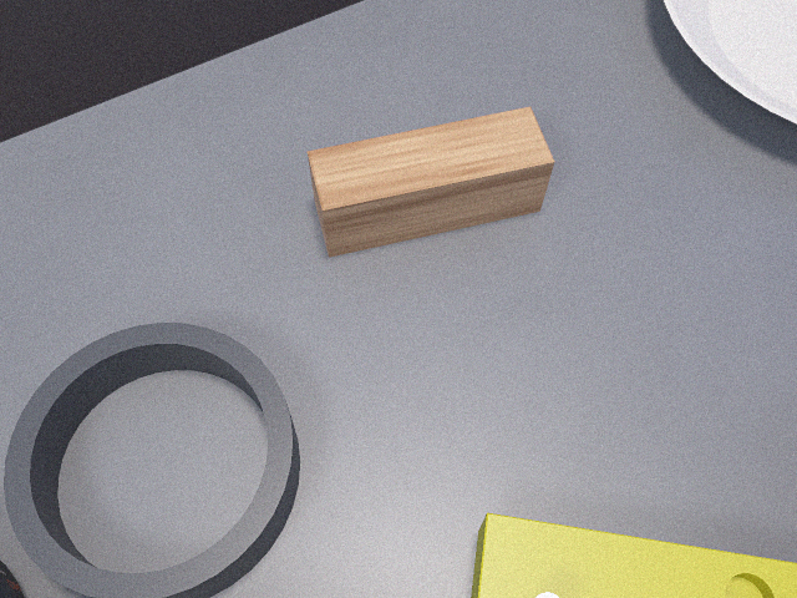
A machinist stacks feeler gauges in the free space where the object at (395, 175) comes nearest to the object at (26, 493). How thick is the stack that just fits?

0.055 metres

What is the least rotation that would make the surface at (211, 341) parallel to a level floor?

0 degrees

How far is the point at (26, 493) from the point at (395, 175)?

0.164 metres

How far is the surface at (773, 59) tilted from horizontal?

0 degrees

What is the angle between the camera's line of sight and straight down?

28 degrees

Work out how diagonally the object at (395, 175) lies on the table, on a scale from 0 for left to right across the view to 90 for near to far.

15 degrees

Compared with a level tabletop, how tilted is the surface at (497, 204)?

90 degrees

